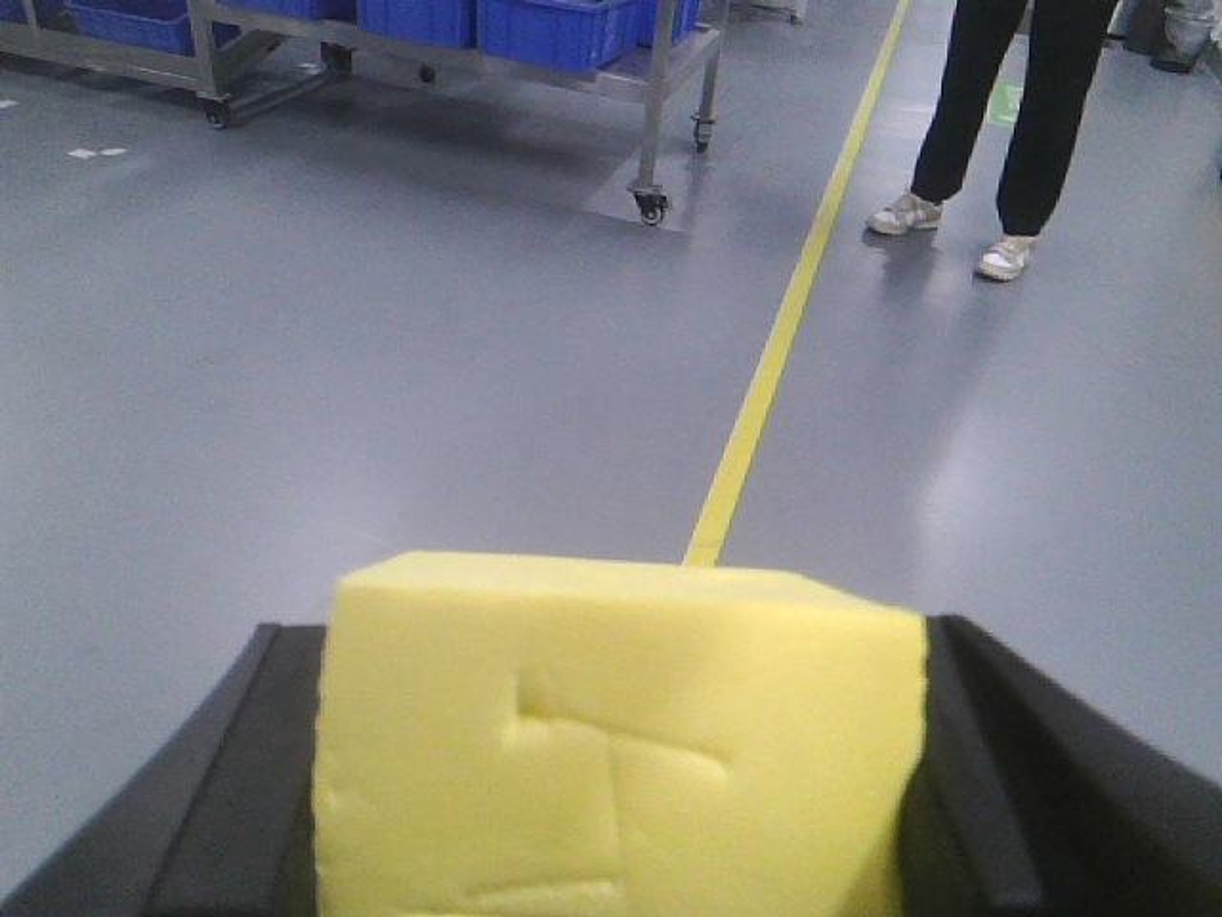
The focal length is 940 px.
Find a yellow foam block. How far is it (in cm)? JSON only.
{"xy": [558, 736], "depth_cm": 8.3}
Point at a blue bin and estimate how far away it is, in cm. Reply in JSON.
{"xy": [451, 33], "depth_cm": 247.9}
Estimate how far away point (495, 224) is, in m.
2.569
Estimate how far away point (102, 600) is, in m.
1.399
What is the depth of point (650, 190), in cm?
260.5
